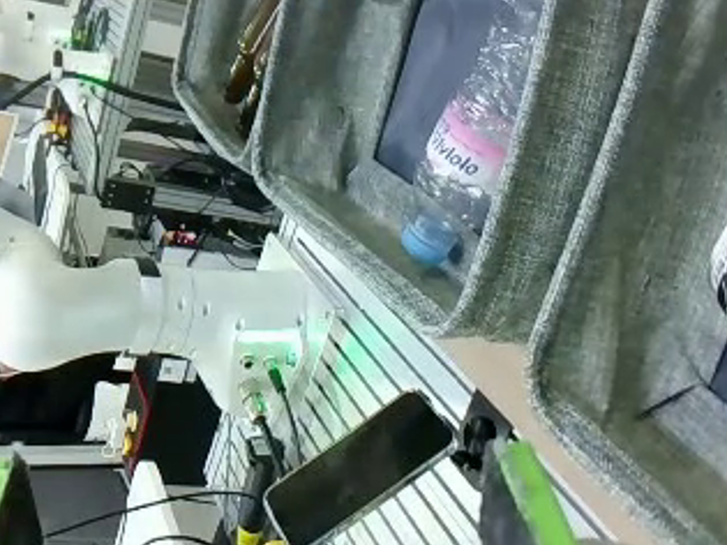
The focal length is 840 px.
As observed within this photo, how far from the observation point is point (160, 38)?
223.9 cm

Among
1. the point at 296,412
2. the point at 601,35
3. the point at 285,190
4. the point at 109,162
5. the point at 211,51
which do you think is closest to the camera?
the point at 601,35

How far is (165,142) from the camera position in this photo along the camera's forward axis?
2520 millimetres

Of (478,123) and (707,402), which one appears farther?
(478,123)

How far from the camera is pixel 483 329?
1.371 ft

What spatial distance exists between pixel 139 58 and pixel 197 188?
468mm

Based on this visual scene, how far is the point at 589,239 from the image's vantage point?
13.35 inches

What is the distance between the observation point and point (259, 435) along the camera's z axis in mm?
1004

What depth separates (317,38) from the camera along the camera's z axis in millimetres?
617

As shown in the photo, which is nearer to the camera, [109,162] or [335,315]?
[335,315]

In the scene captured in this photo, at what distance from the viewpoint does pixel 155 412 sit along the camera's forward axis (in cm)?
217.0

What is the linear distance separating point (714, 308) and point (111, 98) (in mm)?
2046

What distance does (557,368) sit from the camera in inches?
14.02

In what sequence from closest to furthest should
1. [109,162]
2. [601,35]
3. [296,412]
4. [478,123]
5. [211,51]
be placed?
[601,35]
[478,123]
[211,51]
[296,412]
[109,162]

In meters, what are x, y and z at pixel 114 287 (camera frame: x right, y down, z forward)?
(-0.282, 0.018, 0.925)

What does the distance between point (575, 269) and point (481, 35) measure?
25.2 centimetres

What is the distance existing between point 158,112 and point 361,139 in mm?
1824

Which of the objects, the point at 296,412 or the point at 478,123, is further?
the point at 296,412

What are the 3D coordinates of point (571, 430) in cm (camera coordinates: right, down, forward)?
(8.7, 6.5, 33.7)

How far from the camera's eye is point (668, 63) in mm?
320

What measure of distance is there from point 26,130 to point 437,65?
2.758 meters

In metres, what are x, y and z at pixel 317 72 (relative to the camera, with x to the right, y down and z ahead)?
(-0.033, -0.152, 0.629)

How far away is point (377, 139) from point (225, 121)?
0.821 ft
